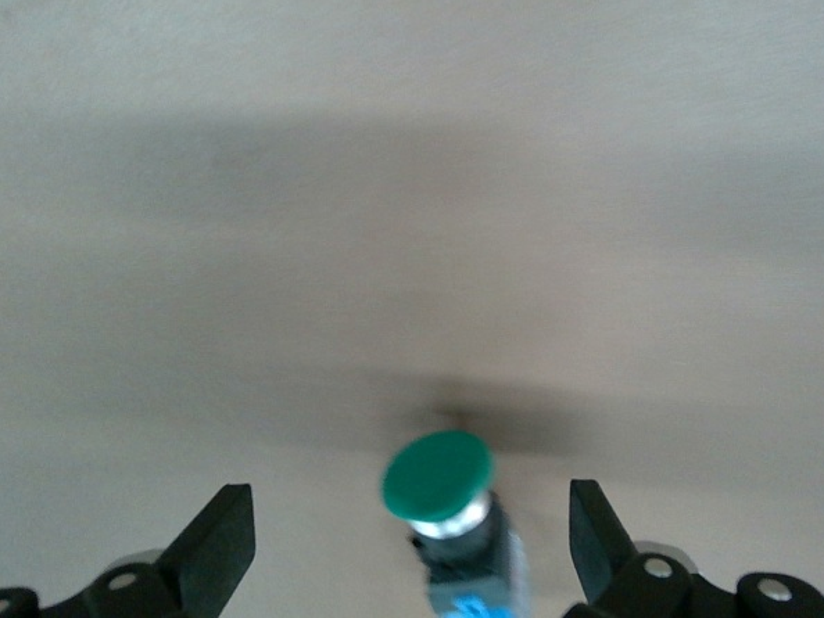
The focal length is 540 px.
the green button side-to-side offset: Right 0.006 m.
